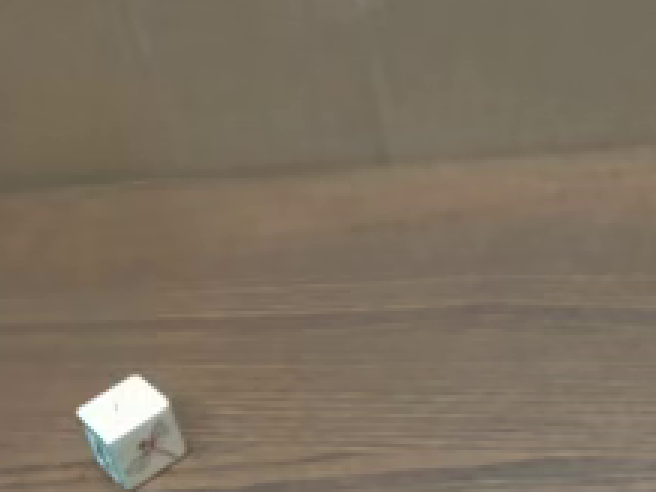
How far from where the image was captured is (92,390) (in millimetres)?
473

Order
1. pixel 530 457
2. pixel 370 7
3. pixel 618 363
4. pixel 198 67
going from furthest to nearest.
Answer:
pixel 198 67 > pixel 370 7 > pixel 618 363 > pixel 530 457

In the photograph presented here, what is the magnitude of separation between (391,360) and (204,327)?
0.350 feet

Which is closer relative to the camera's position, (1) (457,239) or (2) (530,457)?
(2) (530,457)

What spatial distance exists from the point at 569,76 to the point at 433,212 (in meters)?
0.110

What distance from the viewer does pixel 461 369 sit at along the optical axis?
0.429m

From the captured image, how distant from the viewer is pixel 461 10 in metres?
0.552

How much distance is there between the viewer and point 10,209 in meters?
0.671

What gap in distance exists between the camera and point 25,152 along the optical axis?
0.704m

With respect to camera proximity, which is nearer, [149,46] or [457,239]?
[457,239]

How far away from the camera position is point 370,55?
0.582 meters

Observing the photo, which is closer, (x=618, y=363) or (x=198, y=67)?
(x=618, y=363)

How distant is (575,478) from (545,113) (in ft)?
0.879

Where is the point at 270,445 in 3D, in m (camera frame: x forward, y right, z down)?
(0.414, -0.024, 0.084)

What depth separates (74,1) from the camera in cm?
62.0

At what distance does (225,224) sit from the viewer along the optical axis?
0.587 m

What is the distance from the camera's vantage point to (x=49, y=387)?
1.584 feet

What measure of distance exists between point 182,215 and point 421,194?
15.0 cm

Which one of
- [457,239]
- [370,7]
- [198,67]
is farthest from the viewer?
[198,67]

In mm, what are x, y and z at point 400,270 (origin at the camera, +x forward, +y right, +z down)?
(506, 38, 12)

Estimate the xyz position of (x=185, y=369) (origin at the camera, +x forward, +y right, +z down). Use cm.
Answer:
(47.2, -6.8, 5.9)

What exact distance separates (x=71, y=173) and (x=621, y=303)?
0.415 m

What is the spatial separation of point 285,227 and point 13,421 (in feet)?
0.611
